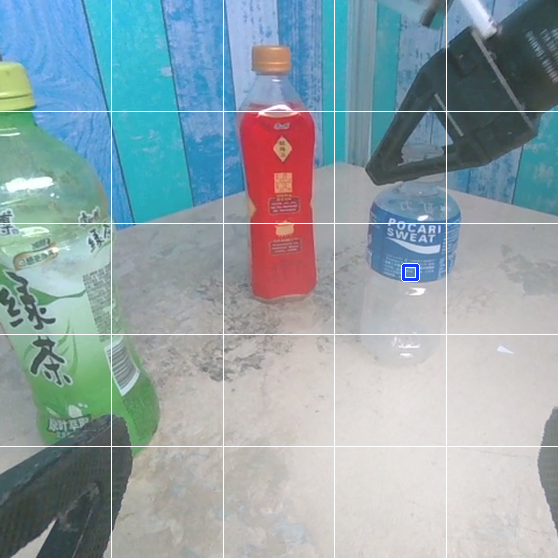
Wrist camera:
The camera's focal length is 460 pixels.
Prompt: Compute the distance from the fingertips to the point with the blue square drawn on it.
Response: 228 millimeters

